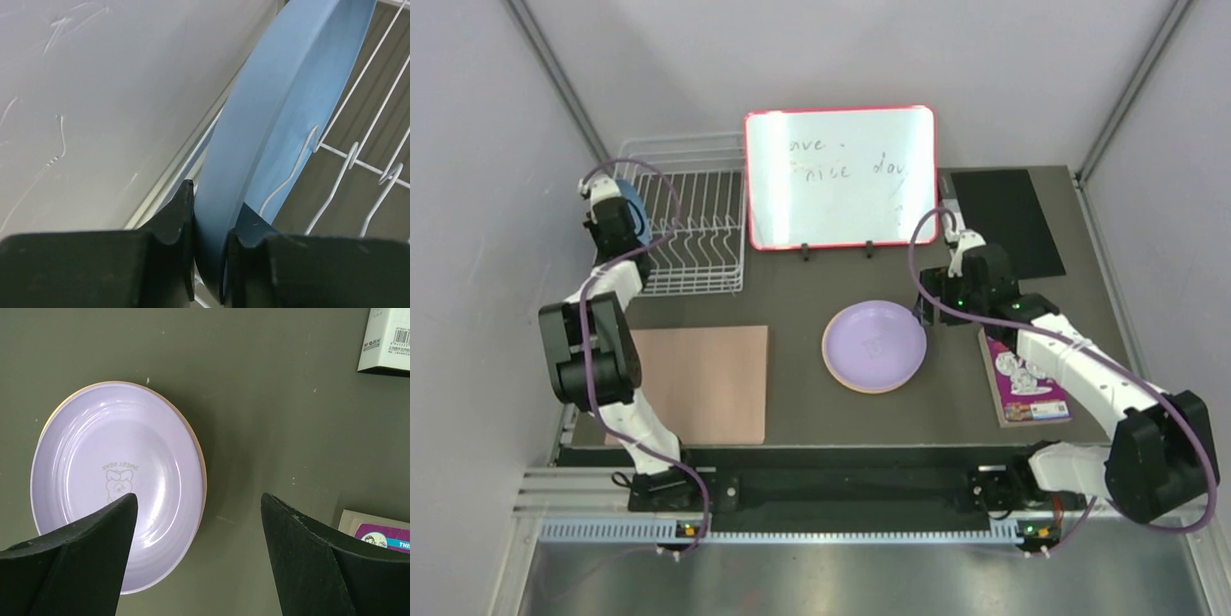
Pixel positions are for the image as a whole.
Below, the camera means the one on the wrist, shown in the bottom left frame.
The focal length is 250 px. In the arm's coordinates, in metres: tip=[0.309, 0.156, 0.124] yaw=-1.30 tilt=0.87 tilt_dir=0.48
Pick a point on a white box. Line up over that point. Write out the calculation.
White box: at (384, 341)
Going straight down, the gripper lands at: (225, 482)
Gap right in the image: about 0.129 m
Gap up in the image: about 0.117 m
Image right, in the arm's axes = (cos(yaw), sin(yaw)) = (cos(-1.30), sin(-1.30)) = (0.267, -0.964)
Image up, in the arm's axes = (-sin(yaw), cos(yaw)) = (0.964, 0.267)
Move = gap right * image right + gap up * image up = 0.129 * (0.267, -0.964) + 0.117 * (0.964, 0.267) = (0.147, -0.093) m
Goal = tip + move = (0.309, 0.156) + (0.147, -0.093) = (0.456, 0.063) m
Distance to move = sqrt(0.147^2 + (-0.093)^2) = 0.174 m
Already lined up (within 0.02 m)? 0.174 >= 0.02, so no
